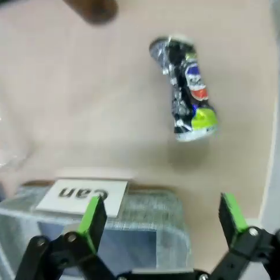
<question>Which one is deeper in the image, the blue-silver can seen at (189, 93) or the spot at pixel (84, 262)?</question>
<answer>blue-silver can seen at (189, 93)</answer>
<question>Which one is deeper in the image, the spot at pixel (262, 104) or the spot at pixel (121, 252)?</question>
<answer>spot at pixel (121, 252)</answer>
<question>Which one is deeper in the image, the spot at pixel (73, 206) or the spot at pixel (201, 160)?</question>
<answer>spot at pixel (201, 160)</answer>
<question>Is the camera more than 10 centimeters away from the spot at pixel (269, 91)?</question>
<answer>Yes</answer>
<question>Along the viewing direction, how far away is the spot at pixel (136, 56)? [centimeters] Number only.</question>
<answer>27</answer>
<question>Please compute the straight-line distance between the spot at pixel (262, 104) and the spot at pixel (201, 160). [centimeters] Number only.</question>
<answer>12</answer>
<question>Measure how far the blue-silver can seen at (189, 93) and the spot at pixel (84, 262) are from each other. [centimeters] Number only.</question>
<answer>20</answer>
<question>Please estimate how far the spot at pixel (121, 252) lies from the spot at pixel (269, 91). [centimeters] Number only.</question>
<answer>34</answer>
